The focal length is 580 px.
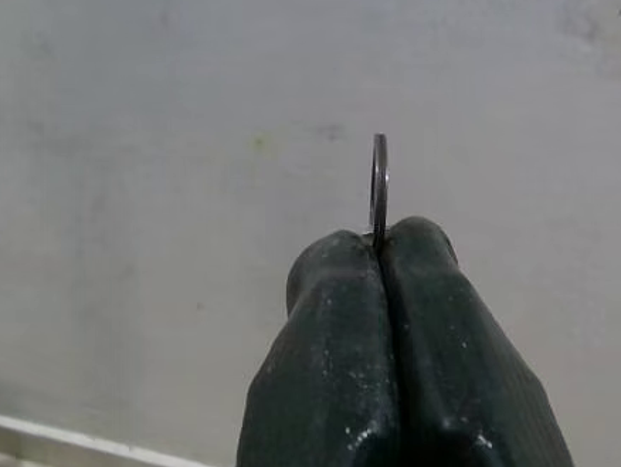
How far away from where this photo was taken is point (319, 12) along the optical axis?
1.713ft

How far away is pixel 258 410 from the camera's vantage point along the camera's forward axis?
0.200 feet

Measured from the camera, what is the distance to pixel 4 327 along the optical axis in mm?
830

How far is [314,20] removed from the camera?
527 millimetres

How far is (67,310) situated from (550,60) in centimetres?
66.8

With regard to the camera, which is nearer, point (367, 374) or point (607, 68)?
point (367, 374)

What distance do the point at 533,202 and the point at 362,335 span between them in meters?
0.53

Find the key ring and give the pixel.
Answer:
(379, 185)

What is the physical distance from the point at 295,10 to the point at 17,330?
0.61 meters

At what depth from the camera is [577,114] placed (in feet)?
1.65

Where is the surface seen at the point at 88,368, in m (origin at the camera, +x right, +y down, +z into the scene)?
(-0.315, 0.191, 0.825)

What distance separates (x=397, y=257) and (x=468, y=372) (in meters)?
0.03

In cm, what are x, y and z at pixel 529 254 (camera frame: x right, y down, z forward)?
(22.6, 2.2, 58.1)

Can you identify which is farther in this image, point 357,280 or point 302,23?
point 302,23

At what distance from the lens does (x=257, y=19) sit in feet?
1.76

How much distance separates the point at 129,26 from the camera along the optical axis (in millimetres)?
564

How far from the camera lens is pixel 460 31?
50.1 centimetres

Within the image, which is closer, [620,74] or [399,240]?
[399,240]
